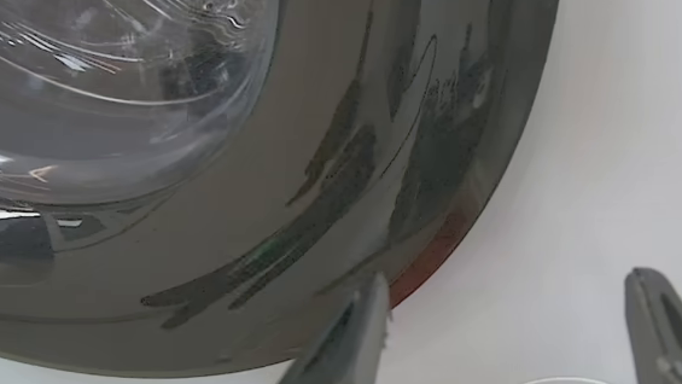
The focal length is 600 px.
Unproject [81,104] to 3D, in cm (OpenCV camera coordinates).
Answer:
(-12.5, -4.3, 33.1)

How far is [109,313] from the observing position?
33.7 centimetres

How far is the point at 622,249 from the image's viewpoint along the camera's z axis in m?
0.278

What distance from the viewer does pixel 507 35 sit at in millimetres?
192

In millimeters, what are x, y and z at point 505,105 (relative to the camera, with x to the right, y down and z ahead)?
(59, -31, 208)

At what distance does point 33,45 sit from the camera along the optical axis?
324 mm

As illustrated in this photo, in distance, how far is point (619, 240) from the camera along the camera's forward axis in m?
0.274

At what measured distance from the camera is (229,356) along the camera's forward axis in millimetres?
327

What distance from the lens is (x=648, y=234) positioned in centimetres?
26.7

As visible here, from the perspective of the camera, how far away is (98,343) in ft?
1.163

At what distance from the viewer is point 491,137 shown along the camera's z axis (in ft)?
0.715
